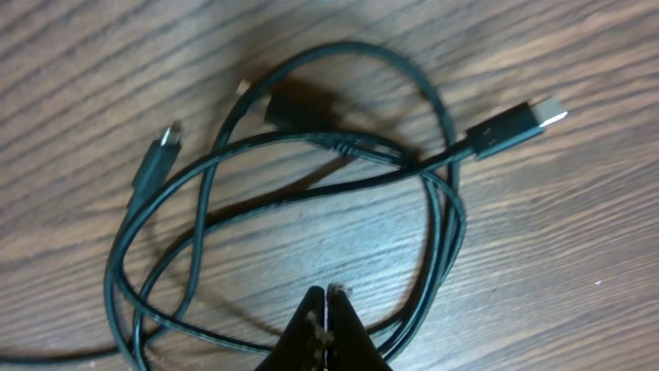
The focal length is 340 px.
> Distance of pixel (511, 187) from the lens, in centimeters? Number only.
15.6
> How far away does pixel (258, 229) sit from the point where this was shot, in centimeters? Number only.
15.6
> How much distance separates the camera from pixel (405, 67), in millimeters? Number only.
129
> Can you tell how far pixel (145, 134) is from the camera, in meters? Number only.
0.135
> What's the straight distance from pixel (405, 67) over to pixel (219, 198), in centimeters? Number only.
9.5
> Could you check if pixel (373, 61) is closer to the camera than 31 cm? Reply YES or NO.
YES.
